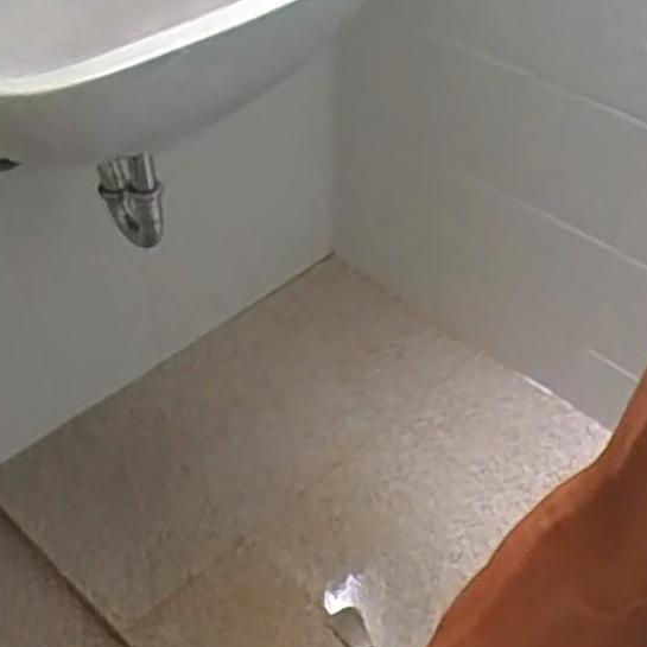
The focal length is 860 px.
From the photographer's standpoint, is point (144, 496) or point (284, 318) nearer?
point (144, 496)

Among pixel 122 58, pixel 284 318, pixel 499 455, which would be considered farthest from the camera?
pixel 284 318

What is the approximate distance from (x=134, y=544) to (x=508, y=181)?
0.818 metres

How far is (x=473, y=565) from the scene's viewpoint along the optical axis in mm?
1321

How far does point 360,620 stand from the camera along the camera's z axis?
1245mm

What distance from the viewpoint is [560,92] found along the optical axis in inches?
51.57

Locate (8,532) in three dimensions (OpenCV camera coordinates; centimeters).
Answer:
(-50.8, 33.7, 136.5)

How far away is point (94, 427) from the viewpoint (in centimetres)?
150.3

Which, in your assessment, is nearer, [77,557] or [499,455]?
[77,557]

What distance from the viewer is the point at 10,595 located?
50.55 inches

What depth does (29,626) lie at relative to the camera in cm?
125.4

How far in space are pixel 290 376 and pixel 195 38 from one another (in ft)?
2.893

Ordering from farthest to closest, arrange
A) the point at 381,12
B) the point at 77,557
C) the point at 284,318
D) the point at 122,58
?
the point at 284,318
the point at 77,557
the point at 381,12
the point at 122,58

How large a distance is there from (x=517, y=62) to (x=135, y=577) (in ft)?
3.040

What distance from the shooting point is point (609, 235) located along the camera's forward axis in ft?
4.652

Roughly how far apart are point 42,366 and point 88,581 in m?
0.442

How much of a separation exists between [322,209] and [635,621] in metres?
1.373

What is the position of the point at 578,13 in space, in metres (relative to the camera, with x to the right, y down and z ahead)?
(0.351, -0.417, 1.262)

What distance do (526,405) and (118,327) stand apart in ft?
2.512

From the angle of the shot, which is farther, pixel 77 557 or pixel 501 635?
pixel 77 557

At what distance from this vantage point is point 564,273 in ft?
5.087

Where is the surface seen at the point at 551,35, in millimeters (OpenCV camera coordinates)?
(315, -389, 1261)

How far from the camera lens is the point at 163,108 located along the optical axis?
0.850m
